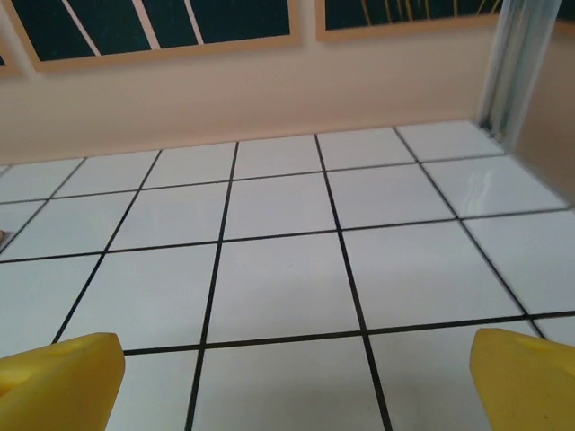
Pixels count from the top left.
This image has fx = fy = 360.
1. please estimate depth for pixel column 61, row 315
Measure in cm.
24.8 cm
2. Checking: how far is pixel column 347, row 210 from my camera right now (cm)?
31.7 cm
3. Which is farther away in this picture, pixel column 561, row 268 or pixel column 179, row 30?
Pixel column 179, row 30
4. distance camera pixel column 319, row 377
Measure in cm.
19.5 cm
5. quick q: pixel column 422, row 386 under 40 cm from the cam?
Yes
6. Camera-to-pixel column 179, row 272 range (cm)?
27.2 cm
